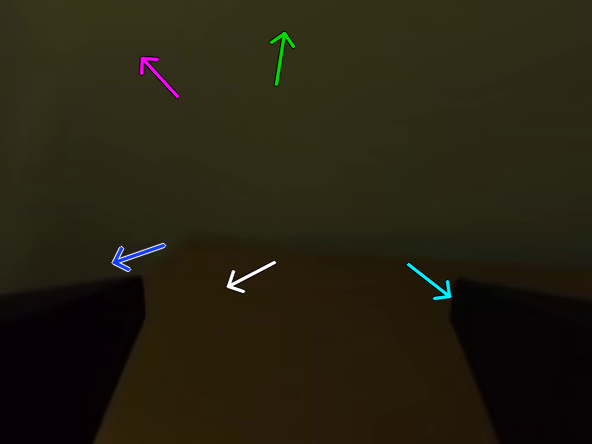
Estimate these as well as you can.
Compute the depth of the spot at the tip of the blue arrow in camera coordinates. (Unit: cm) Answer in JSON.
{"estimate_cm": 68.5}

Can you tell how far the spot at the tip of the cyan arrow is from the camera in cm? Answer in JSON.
{"estimate_cm": 48.5}

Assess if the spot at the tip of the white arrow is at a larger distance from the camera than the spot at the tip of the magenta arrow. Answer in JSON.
{"estimate": false}

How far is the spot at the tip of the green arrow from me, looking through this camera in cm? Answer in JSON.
{"estimate_cm": 55.0}

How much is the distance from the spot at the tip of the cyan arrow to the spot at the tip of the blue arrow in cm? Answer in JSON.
{"estimate_cm": 44.1}

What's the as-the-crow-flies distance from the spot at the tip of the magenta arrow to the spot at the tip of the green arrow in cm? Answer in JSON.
{"estimate_cm": 17.7}

